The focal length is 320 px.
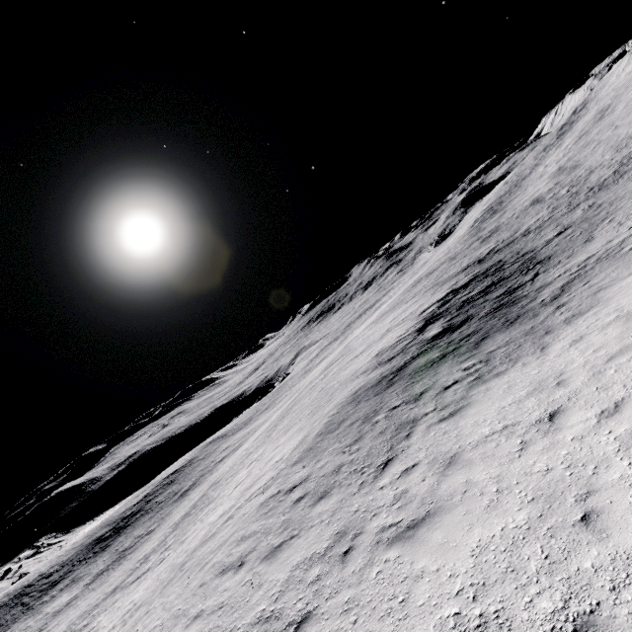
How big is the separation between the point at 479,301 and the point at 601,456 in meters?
16.4

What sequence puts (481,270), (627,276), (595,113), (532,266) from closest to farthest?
(627,276) < (532,266) < (481,270) < (595,113)

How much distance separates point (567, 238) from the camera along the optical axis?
20.8m

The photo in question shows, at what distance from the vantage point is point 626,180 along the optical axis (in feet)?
78.1

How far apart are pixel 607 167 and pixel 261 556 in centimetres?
4438

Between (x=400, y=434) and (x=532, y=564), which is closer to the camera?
(x=532, y=564)

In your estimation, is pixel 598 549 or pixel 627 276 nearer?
pixel 598 549

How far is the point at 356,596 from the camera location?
4918 millimetres

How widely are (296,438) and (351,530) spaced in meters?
10.9

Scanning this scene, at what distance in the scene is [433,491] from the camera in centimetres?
625

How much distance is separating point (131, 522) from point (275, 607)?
57.3 m

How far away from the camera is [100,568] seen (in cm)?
3969

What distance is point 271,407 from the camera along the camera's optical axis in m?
61.5

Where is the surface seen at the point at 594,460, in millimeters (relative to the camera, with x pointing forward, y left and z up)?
(4473, -3949, -2048)

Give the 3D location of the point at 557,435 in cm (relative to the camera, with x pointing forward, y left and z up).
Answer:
(553, -423, -210)

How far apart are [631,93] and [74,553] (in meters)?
124

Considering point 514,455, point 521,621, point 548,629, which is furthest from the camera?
point 514,455

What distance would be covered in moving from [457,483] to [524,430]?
175cm

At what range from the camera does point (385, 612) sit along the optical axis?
430 cm

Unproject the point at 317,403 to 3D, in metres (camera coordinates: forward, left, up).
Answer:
(21.98, -0.10, -6.08)

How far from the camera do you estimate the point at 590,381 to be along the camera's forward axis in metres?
6.43

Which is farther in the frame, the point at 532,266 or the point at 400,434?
the point at 532,266

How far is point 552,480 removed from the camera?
4656mm
